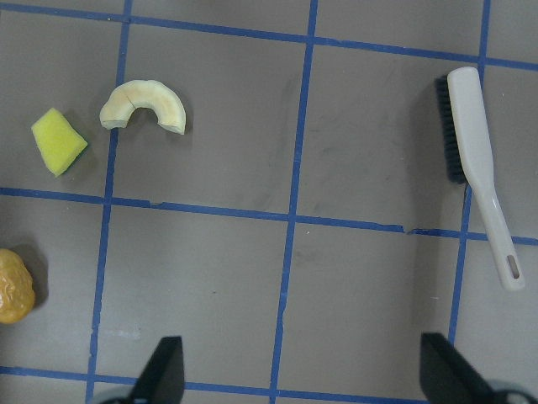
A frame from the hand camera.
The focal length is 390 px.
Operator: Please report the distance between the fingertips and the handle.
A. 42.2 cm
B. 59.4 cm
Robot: A
